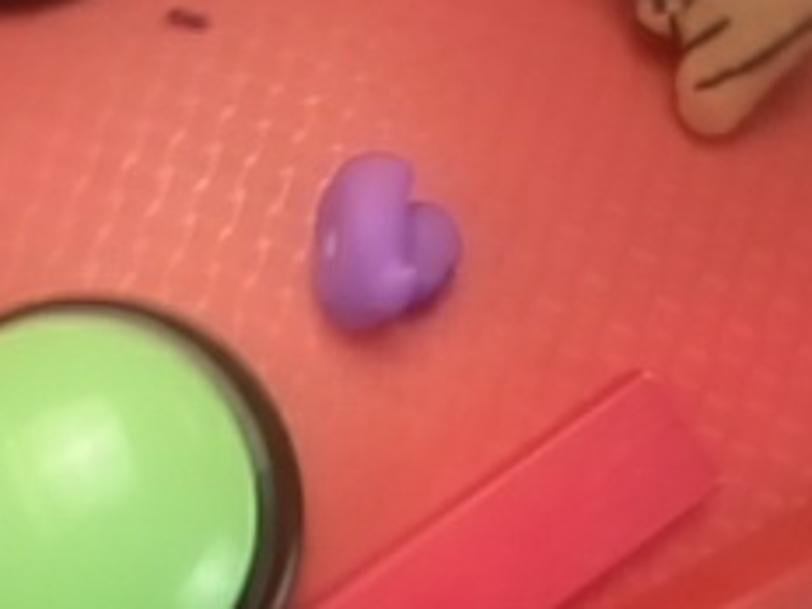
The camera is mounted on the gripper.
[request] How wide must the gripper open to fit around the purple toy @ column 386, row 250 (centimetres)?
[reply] 2.8 centimetres
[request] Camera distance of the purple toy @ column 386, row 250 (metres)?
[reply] 0.219 metres
